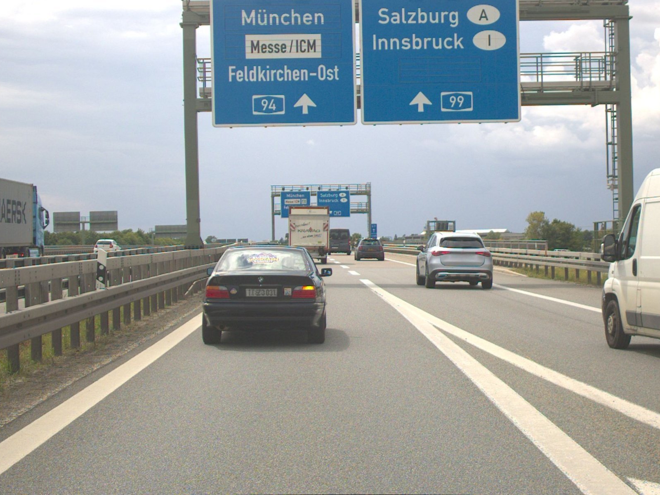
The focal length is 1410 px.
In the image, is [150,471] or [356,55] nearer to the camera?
[150,471]

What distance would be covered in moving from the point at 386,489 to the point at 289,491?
57 cm

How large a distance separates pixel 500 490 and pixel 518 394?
16.6 ft

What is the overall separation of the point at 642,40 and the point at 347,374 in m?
34.8

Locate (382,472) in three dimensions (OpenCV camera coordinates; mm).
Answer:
(333, 1417, 8972)

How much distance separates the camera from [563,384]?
1430 centimetres

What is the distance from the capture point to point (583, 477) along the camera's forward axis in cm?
885

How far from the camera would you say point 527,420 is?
37.9 ft

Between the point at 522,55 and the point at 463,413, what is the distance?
3615cm

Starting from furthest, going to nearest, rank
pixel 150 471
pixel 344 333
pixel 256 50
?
pixel 256 50
pixel 344 333
pixel 150 471

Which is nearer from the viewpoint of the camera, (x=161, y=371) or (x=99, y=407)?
(x=99, y=407)

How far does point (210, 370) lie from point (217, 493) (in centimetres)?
743

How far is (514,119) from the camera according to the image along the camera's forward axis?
153 feet

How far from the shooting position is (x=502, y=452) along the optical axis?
9.85 meters

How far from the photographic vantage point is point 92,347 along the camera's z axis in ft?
61.3

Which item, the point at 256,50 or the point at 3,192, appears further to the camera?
the point at 3,192

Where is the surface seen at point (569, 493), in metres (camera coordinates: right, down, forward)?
(1.42, 1.45, 8.37)

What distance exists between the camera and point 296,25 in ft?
153

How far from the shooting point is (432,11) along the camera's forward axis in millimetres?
46681

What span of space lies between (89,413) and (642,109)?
38.0m

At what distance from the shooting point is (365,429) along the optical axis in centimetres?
1091

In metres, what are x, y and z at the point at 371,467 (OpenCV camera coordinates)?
(0.26, 1.41, 9.10)

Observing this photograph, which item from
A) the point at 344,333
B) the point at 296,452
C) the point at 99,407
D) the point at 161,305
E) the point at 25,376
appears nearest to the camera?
the point at 296,452
